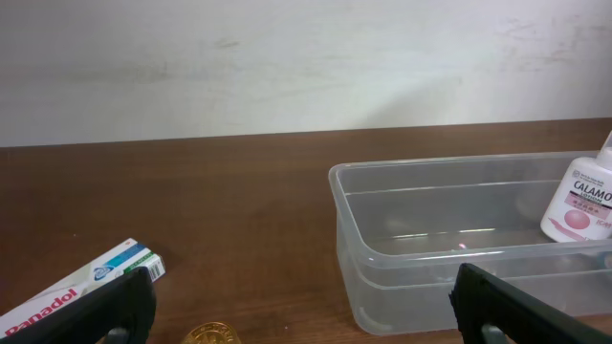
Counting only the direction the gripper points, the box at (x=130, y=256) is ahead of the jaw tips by 0.16 meters.
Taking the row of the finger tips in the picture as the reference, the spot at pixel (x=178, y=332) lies below it.
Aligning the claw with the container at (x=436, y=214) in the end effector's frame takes 0.15 meters to the right and 0.12 meters down.
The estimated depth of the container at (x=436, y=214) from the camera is 0.35 meters.
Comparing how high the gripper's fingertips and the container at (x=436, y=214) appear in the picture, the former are lower.
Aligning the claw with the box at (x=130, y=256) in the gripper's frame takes 0.17 meters to the left and 0.13 meters down.
